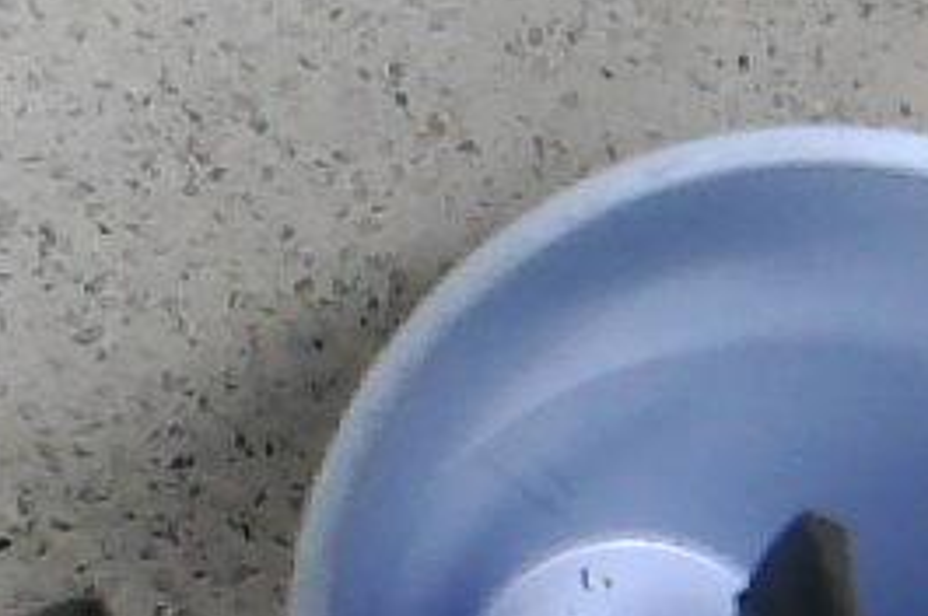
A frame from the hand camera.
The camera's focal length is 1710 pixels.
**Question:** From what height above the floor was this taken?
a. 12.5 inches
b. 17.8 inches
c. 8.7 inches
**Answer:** c.

